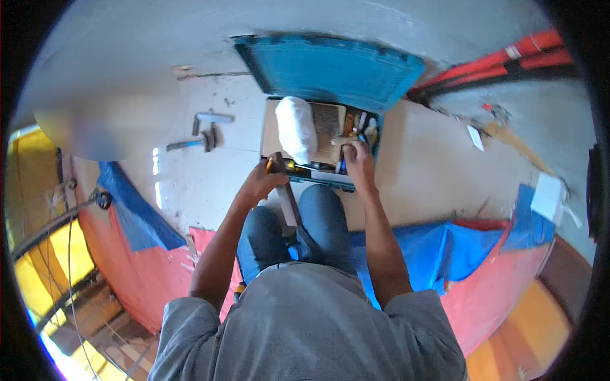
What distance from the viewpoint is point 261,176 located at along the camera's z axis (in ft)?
1.449

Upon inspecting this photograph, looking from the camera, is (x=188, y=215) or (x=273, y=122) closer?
(x=273, y=122)

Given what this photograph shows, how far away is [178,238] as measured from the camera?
95.0cm

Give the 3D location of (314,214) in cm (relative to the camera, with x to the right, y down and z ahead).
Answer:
(3.2, 7.2, 64.4)

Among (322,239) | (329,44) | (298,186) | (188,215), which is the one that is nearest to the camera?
(329,44)

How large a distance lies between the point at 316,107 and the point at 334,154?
16.9 centimetres

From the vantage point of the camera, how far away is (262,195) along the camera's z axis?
1.386 ft

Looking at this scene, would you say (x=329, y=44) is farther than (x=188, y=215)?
No

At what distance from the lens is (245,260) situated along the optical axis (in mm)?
586

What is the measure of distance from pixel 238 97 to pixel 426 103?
768mm

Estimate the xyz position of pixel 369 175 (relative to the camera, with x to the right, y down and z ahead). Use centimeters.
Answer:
(16.8, -4.4, 48.3)

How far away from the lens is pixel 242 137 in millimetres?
751

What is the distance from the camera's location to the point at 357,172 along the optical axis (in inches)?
18.94

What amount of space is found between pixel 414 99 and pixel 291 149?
1.768 ft

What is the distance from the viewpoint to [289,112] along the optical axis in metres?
0.542

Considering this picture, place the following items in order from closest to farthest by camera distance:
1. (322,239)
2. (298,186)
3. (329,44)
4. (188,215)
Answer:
(329,44) < (322,239) < (298,186) < (188,215)

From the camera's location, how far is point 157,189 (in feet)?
2.818

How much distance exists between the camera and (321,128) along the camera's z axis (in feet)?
2.020

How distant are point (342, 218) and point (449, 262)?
2.318 ft

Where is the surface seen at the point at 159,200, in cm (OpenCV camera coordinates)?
(-81.0, 4.2, 87.6)

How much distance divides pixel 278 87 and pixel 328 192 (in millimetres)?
400

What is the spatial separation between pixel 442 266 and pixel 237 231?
3.191ft
